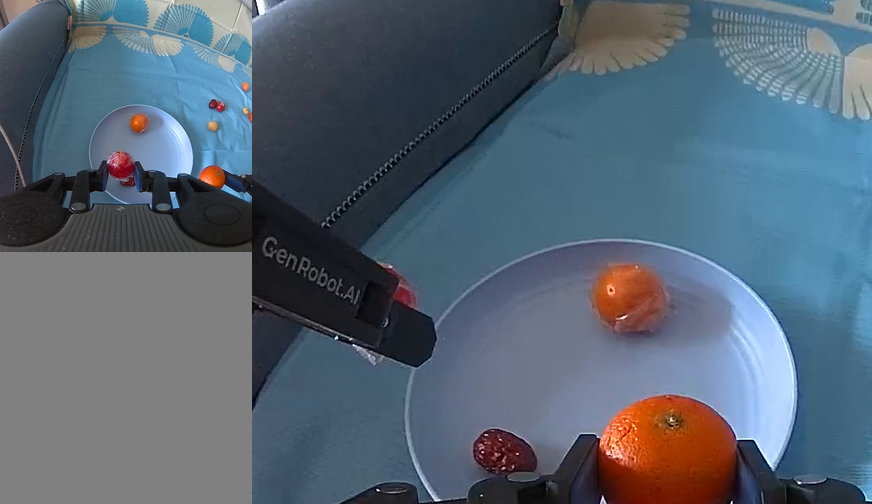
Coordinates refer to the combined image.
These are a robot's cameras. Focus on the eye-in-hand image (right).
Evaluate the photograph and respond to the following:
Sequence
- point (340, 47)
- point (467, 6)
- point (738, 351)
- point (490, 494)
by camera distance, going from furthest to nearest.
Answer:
1. point (467, 6)
2. point (340, 47)
3. point (738, 351)
4. point (490, 494)

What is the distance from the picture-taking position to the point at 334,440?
31.1cm

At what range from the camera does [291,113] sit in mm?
374

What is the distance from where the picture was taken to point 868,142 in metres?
0.435

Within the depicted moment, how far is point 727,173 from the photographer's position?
43.7cm

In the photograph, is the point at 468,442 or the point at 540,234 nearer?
the point at 468,442

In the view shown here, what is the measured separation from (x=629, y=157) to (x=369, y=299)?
351mm

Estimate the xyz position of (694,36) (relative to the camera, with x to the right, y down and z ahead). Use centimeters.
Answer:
(13.5, -23.6, 60.3)

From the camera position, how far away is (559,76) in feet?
1.911

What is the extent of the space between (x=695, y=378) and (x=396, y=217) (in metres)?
0.272

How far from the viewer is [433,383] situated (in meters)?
0.314

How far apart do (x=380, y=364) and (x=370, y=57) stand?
236mm

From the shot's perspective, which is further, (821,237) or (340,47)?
(340,47)

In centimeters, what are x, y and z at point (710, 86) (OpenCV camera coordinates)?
(13.4, -15.7, 53.1)

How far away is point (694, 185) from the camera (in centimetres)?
43.1

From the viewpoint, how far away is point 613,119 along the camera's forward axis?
0.511m

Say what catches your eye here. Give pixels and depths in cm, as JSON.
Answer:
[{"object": "dark red date", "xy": [504, 452], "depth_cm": 27.5}]

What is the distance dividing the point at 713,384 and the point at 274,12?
0.451 meters
